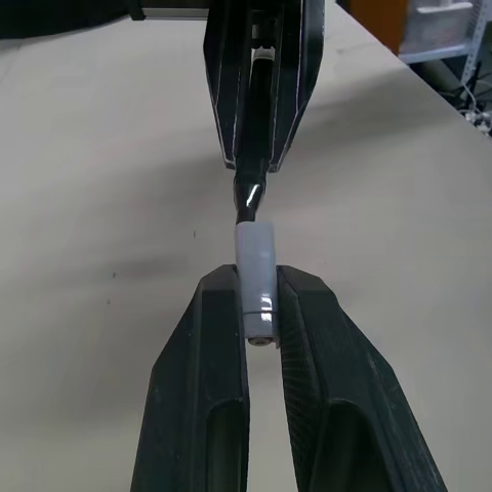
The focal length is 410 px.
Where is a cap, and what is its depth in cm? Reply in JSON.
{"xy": [256, 271], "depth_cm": 9.3}
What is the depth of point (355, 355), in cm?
6.6
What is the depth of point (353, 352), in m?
0.07
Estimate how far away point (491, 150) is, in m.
0.25
